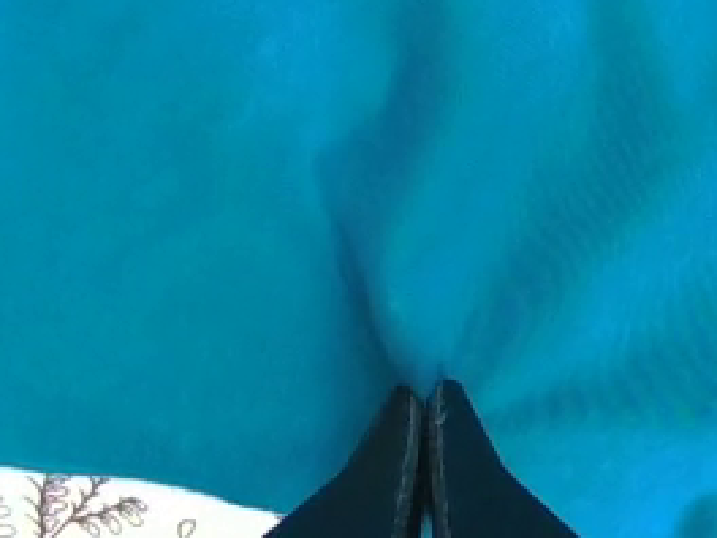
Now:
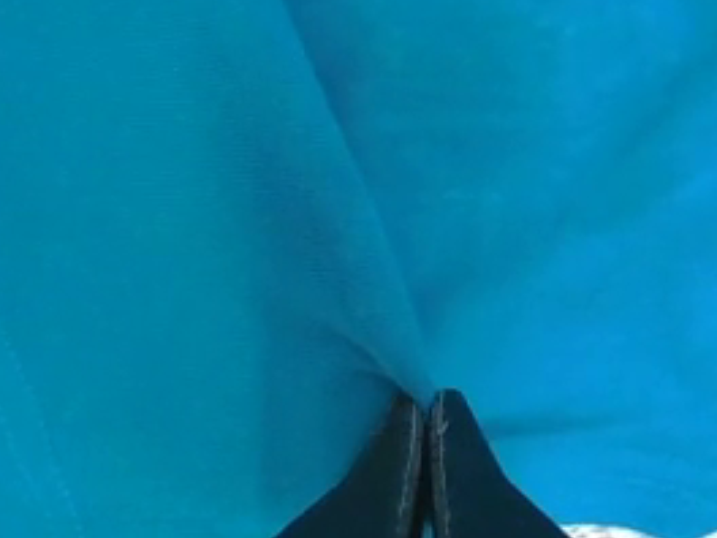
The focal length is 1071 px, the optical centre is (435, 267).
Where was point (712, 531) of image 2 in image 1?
out of view
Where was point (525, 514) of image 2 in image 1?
on the gripper
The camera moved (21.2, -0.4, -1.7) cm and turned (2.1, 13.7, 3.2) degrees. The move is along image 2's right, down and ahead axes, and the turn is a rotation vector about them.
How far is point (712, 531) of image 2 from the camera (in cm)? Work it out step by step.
Match in image 1: out of view, so can't triangulate
Depth by eye ≈ 25.9 cm
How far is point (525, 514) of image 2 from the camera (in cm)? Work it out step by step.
Match in image 1: it moves with the camera, so can't triangulate
Depth by eye ≈ 9.7 cm
